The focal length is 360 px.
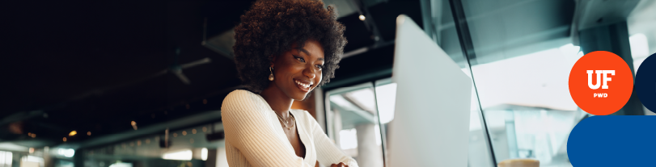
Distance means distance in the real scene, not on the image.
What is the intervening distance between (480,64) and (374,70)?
8.36 feet

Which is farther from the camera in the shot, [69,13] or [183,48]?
[183,48]

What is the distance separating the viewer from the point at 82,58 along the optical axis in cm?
489

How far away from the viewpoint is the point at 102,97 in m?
6.31

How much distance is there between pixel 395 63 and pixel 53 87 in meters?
7.05

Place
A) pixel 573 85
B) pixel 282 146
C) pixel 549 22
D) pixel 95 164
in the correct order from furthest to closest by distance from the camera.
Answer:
pixel 95 164
pixel 549 22
pixel 573 85
pixel 282 146

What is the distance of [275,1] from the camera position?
3.67 ft

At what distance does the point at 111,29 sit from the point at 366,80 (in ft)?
10.3

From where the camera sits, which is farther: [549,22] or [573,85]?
[549,22]

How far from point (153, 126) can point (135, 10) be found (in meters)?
2.89

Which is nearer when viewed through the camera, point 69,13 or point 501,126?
point 501,126

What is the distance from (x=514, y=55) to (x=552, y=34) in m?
0.27

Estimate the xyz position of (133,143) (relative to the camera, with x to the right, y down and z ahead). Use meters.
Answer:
(-3.20, 0.99, 6.02)

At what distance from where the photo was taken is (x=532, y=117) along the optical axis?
2.23 meters

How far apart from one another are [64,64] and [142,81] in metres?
1.03

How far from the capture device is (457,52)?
7.95 ft

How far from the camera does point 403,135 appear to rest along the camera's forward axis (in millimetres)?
412

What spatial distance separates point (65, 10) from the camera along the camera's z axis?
3.73m

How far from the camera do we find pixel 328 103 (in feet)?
17.8

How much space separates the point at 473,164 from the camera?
224cm

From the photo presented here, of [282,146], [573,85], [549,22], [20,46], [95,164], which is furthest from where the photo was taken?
[95,164]

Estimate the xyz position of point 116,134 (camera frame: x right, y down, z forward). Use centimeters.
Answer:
(-347, 84, 600)

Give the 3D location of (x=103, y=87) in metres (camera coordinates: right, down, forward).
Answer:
(-3.66, 0.07, 5.96)
